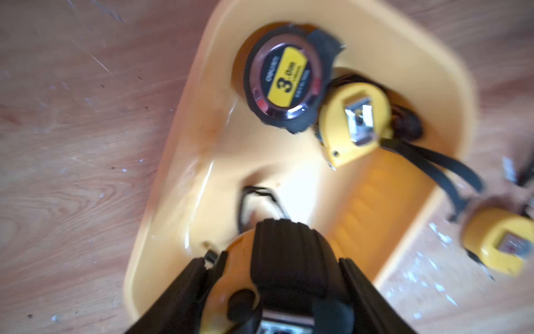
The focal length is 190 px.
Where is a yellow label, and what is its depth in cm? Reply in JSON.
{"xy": [293, 61], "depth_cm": 12.1}
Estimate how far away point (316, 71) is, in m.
0.122
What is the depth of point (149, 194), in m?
0.177
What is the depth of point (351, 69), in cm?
15.0
